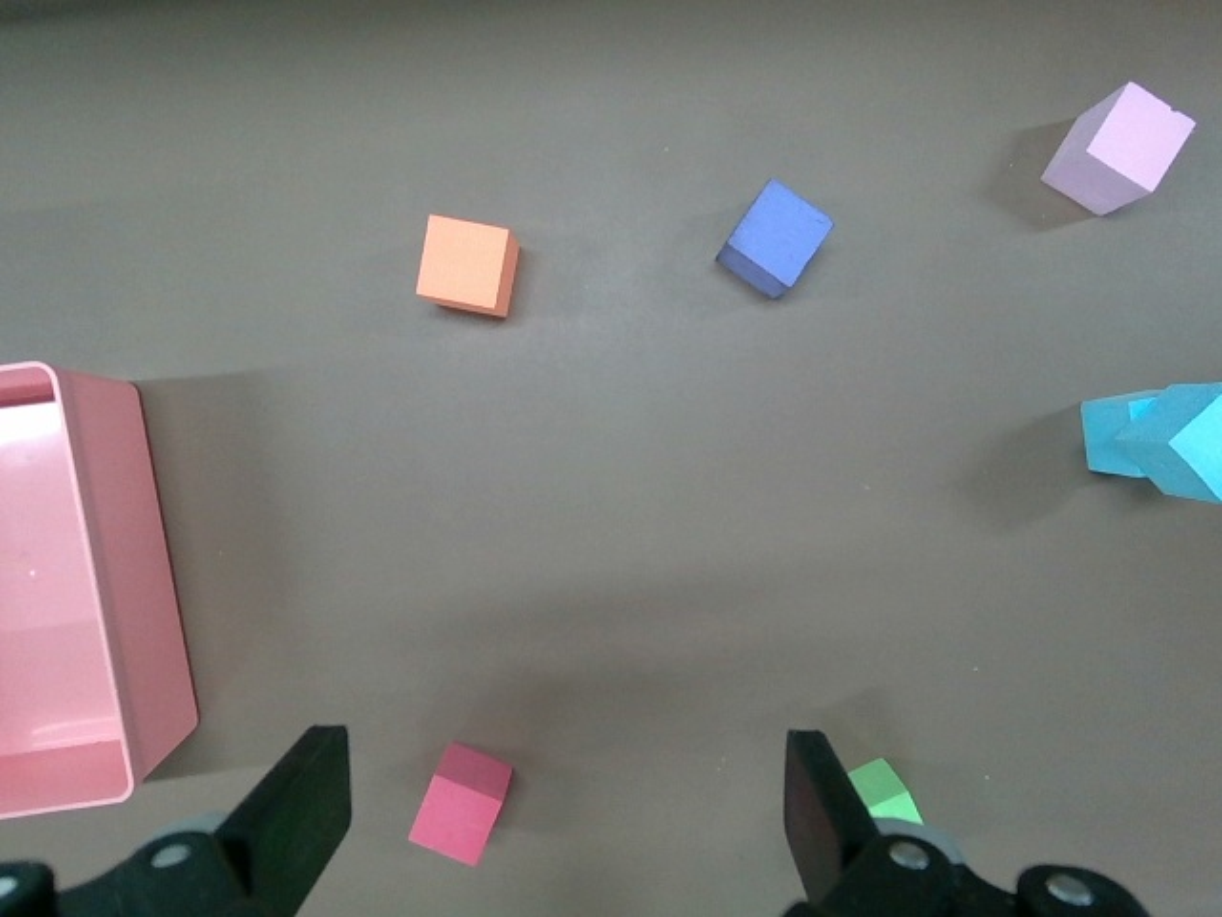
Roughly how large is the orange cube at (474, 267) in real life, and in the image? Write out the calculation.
Actual size ≈ 6.7 cm
Opposite edges: (423, 257), (513, 275)
Size in pixels = sqrt((513 - 423)^2 + (275 - 257)^2) = 92 px
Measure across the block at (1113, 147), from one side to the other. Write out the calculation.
Actual size ≈ 7.6 cm
Opposite edges: (1076, 124), (1161, 178)
Size in pixels = sqrt((1161 - 1076)^2 + (178 - 124)^2) = 101 px
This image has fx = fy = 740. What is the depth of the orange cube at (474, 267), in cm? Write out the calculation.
Distance = focal length * actual size / size in pixels = 740 * 6.7 / 92 = 53.9 cm
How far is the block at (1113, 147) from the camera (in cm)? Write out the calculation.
Distance = focal length * actual size / size in pixels = 740 * 7.6 / 101 = 55.7 cm
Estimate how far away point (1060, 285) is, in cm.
61.1
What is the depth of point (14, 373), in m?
0.507
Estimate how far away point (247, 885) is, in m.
0.109
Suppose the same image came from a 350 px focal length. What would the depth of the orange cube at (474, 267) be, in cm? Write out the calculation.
Distance = focal length * actual size / size in pixels = 350 * 6.7 / 92 = 25.5 cm
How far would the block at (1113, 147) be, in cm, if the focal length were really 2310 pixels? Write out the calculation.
Distance = focal length * actual size / size in pixels = 2310 * 7.6 / 101 = 173.8 cm
